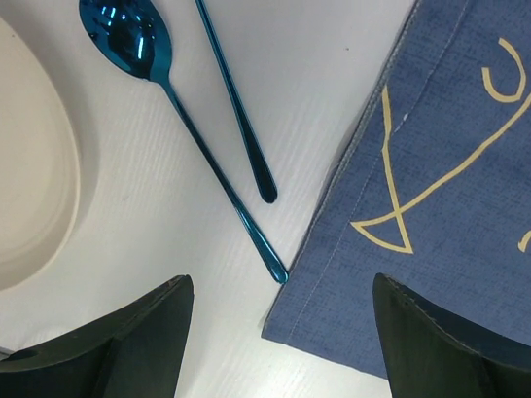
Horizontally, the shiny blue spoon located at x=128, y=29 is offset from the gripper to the left.
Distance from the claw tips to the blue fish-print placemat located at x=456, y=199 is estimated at 162 millimeters.
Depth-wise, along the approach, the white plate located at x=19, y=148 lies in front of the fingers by 113 millimeters.
